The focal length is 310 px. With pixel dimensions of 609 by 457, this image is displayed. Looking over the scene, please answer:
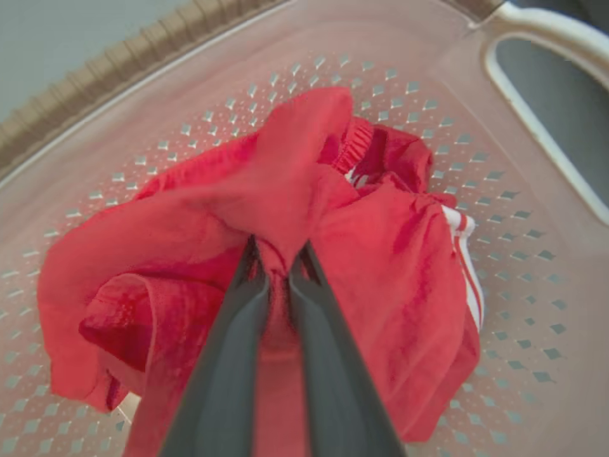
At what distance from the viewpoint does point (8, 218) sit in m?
0.12

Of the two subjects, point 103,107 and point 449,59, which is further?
point 449,59

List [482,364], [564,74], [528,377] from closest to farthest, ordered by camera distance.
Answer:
[528,377]
[482,364]
[564,74]

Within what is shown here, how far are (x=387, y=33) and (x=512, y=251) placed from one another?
0.431 ft

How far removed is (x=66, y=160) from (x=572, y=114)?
420 mm

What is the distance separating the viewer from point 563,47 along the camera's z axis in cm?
10.5

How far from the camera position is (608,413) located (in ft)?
0.41

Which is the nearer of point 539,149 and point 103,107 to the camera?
point 103,107

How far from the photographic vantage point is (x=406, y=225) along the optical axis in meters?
0.14

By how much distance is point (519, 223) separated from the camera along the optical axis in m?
0.16

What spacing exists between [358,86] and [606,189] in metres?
0.30

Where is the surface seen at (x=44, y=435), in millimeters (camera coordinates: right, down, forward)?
(-138, 111, 154)

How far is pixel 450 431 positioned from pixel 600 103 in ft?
1.16

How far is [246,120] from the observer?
17.8 cm

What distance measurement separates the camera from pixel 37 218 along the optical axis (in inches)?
5.21

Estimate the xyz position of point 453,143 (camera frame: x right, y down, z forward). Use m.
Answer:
(0.079, -0.045, 0.166)

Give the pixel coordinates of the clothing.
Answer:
(401, 272)

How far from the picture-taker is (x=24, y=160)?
0.10 m
